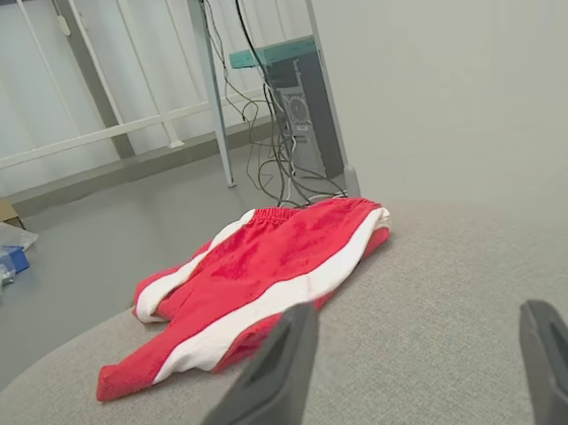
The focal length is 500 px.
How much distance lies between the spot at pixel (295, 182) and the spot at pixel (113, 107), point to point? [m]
0.94 m
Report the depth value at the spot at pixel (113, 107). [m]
2.42 m
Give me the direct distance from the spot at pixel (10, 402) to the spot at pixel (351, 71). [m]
0.86 m
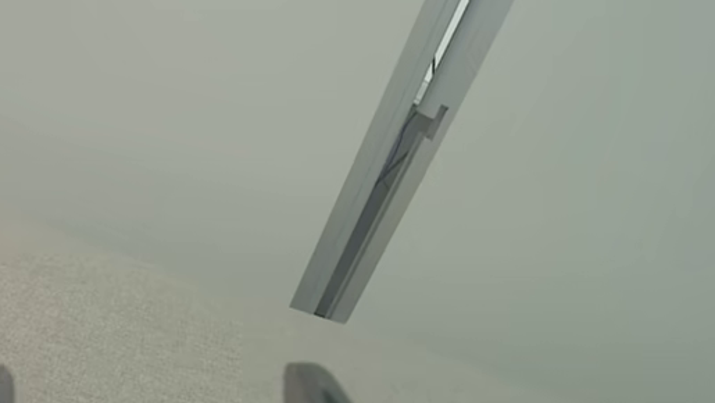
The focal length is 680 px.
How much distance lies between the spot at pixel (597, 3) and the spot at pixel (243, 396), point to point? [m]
0.56 m
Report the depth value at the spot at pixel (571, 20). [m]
0.74 m
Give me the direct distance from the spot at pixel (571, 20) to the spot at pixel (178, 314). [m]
0.51 m
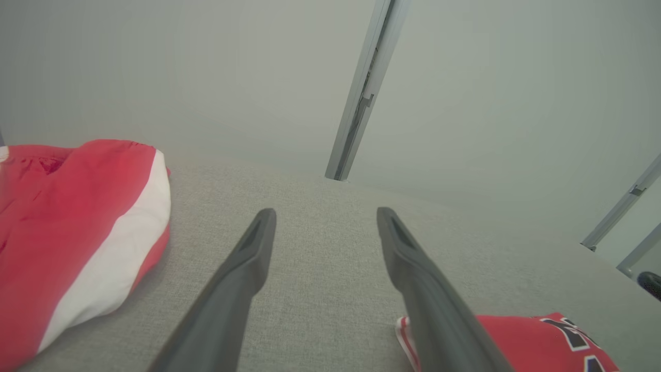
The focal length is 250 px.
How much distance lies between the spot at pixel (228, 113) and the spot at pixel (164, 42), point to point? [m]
0.20 m
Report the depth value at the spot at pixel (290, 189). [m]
0.37 m
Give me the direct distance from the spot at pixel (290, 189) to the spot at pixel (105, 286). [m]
0.24 m
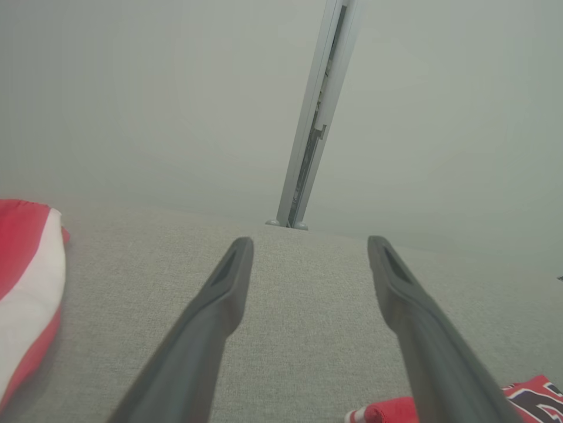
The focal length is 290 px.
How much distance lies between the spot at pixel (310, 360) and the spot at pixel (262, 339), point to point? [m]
0.04 m
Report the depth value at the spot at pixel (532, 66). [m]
0.61 m
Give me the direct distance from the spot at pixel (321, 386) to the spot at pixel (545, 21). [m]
0.88 m
